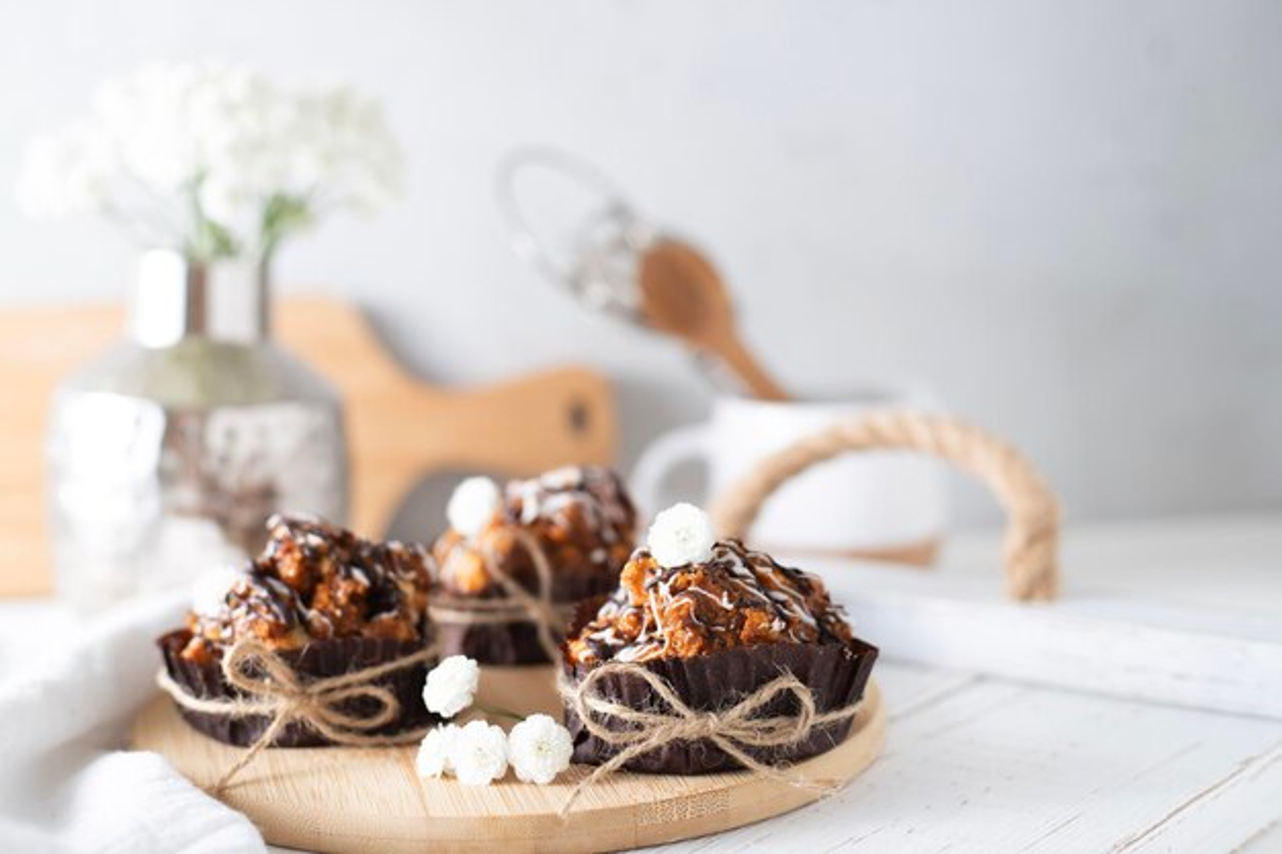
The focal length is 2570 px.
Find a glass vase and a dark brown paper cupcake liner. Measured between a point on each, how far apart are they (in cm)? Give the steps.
Glass vase: pixel (187, 439), depth: about 90.8 cm
Dark brown paper cupcake liner: pixel (730, 689), depth: about 67.9 cm
Difference in the image plane: about 19.5 cm
Depth difference = 90.8 - 67.9 = 22.9 cm
Distance = sqrt(difference in the image plane^2 + depth difference^2) = sqrt(19.5^2 + 22.9^2) = 30.1 cm
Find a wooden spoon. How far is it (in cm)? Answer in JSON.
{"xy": [699, 310], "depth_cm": 104.7}
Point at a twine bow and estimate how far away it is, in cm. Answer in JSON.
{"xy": [695, 723], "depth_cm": 67.5}
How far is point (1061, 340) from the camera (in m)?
1.205
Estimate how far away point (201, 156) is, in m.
0.910
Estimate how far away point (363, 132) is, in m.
0.943
